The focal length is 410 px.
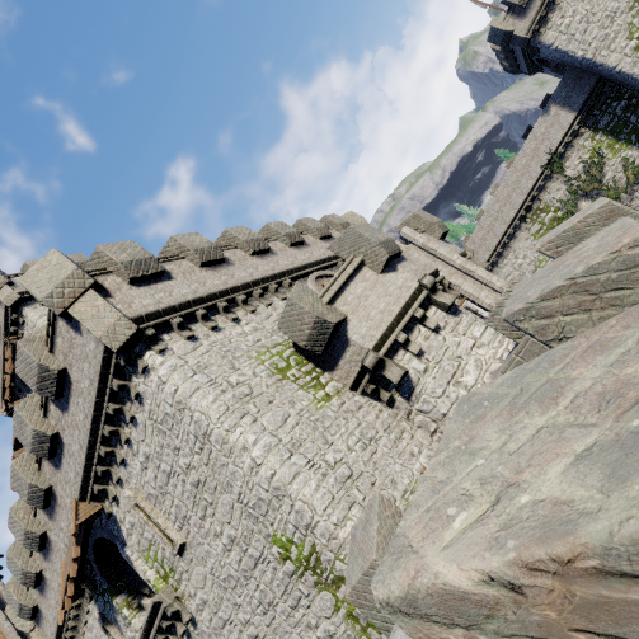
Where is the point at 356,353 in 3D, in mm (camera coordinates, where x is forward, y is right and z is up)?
(13437, 1257, -1085)

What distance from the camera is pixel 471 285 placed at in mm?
14962

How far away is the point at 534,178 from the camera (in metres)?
34.6

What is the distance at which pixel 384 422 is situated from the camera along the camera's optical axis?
43.3 ft

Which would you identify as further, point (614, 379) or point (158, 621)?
point (158, 621)

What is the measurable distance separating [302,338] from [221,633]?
32.1 ft

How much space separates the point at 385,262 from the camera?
13.8m

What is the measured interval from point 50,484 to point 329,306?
1282 centimetres

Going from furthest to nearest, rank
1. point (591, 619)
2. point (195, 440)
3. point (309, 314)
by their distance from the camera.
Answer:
point (309, 314)
point (195, 440)
point (591, 619)

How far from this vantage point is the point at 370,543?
24.6 ft

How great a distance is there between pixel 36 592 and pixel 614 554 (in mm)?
27361

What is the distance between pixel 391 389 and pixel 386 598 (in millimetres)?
12667

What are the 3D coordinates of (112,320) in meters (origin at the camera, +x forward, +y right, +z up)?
(12.01, -5.84, 0.02)

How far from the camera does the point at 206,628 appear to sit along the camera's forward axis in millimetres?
14479

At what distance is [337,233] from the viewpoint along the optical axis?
2562cm

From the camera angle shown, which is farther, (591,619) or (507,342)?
(507,342)

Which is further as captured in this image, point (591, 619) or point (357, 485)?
point (357, 485)

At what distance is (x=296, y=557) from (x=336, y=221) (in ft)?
63.5

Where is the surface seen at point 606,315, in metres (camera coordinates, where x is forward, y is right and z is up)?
(3.24, 2.39, 0.04)

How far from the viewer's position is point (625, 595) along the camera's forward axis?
33.8 inches

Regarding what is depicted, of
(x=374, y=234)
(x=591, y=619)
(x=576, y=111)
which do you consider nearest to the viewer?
(x=591, y=619)

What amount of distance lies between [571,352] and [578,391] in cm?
43

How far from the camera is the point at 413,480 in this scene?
11.6 m
